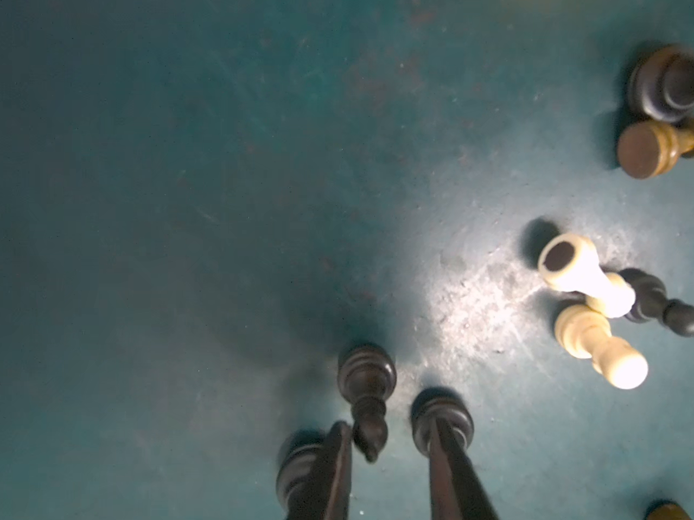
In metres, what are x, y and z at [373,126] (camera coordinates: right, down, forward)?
(0.008, -0.037, 0.106)

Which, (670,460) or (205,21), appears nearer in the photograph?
(205,21)

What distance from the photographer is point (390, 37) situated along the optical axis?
0.100 metres

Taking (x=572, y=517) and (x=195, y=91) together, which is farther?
(x=572, y=517)

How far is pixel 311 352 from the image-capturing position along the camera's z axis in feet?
0.405

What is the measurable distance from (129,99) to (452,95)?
0.091 metres

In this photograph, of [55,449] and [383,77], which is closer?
[383,77]

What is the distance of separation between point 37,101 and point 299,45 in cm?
7.4

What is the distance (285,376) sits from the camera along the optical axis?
0.413 feet

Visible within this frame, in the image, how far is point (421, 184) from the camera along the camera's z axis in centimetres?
10.9

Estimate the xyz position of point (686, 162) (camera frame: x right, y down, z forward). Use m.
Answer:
(0.107, -0.029, 0.102)

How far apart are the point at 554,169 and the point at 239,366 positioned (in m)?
0.116

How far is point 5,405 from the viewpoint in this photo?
13.3 cm

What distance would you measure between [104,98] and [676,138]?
0.521 ft

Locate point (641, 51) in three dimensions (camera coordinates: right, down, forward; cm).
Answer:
(8.7, -5.8, 9.5)

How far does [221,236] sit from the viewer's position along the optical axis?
4.57 inches

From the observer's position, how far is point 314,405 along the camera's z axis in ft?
0.420

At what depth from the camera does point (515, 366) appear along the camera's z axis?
0.397ft

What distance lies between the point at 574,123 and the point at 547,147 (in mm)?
10

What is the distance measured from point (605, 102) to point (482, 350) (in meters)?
0.082

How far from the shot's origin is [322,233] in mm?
114
